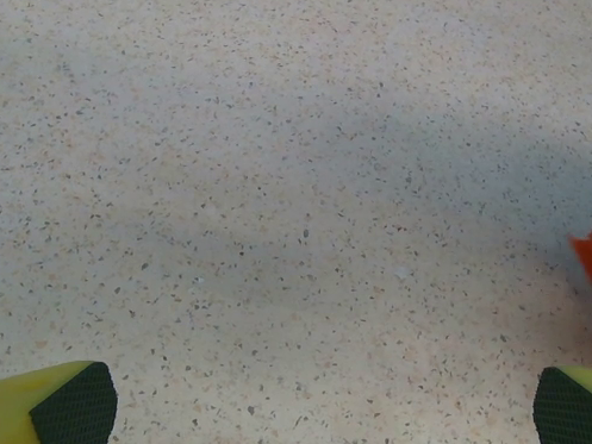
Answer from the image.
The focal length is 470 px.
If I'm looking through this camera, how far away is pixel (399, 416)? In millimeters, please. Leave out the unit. 248
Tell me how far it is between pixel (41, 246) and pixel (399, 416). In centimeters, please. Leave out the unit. 21.6
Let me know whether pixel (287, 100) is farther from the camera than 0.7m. no
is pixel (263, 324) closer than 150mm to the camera no
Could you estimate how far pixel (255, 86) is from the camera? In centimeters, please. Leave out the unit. 33.1
